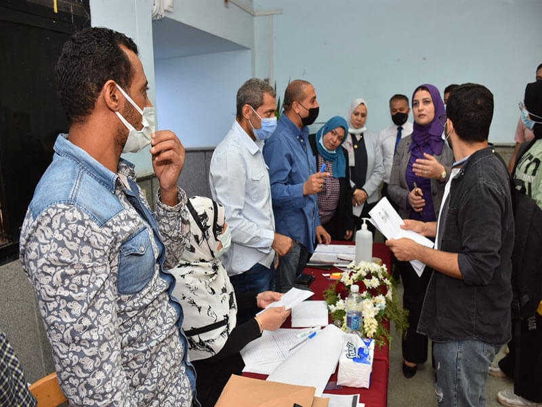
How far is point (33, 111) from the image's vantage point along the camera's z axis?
182 centimetres

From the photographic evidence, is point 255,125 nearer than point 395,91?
Yes

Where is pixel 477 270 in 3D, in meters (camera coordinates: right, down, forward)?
(0.78, 0.25, 1.46)

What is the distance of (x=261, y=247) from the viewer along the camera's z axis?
2.24 metres

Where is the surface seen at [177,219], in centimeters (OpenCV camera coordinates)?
(-30, 5, 124)

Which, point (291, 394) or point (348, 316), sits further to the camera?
point (348, 316)

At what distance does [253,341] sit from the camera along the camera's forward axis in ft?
5.17

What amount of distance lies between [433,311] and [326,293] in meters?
0.46

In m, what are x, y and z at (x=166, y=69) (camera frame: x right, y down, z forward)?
(-1.44, -1.84, 5.34)

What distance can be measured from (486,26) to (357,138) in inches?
81.2

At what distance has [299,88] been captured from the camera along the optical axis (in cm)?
291

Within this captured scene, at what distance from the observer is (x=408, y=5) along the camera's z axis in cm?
462

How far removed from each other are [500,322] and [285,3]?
4761 millimetres

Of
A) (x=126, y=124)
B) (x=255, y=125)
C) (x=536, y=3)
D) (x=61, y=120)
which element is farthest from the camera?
(x=536, y=3)

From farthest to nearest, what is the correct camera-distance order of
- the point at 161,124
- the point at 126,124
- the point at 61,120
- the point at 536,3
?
the point at 161,124 → the point at 536,3 → the point at 61,120 → the point at 126,124

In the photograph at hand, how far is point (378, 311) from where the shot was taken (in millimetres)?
1574

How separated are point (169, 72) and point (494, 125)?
418cm

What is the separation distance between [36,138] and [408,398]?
260 centimetres

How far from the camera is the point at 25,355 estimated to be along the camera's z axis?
180 cm

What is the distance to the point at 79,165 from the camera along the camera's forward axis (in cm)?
87

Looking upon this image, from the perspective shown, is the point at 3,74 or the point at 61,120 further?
the point at 61,120

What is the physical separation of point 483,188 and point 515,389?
5.20ft

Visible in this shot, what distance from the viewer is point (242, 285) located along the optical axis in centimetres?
236
